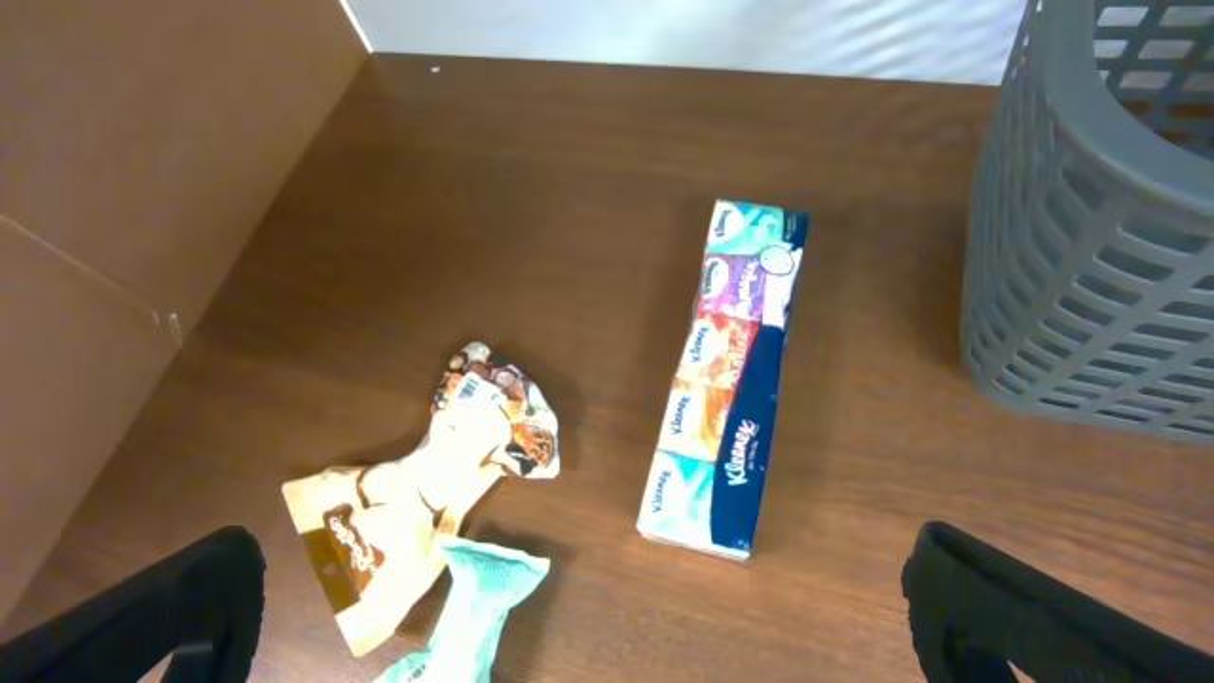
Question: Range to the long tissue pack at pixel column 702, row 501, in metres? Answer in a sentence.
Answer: The depth of the long tissue pack at pixel column 702, row 501 is 0.395 m.

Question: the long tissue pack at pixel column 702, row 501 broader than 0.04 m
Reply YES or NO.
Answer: YES.

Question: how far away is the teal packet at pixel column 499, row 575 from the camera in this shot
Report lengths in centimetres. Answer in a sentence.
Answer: Seen from the camera, the teal packet at pixel column 499, row 575 lies at a depth of 42.8 cm.

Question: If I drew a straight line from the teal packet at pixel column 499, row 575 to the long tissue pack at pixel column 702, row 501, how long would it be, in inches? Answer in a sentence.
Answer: The long tissue pack at pixel column 702, row 501 lies at a distance from the teal packet at pixel column 499, row 575 of about 6.0 in.

